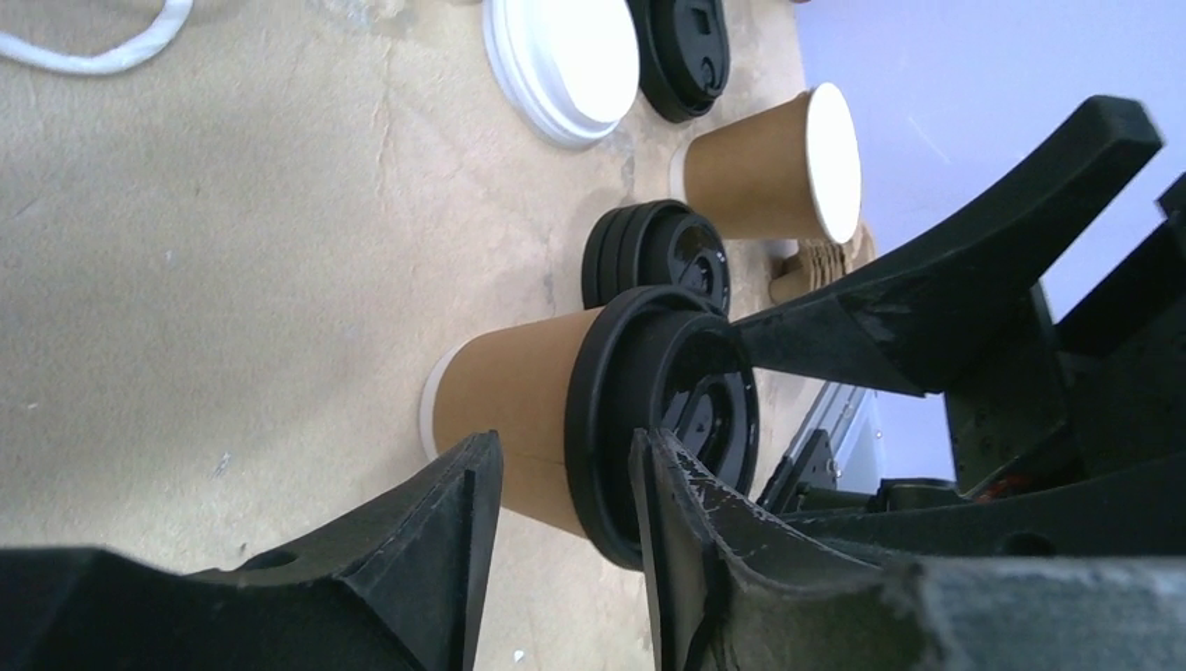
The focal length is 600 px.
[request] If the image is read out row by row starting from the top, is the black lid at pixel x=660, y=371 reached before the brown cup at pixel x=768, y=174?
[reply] No
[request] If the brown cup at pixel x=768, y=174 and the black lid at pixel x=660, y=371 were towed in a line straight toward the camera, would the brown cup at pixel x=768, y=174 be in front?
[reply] No
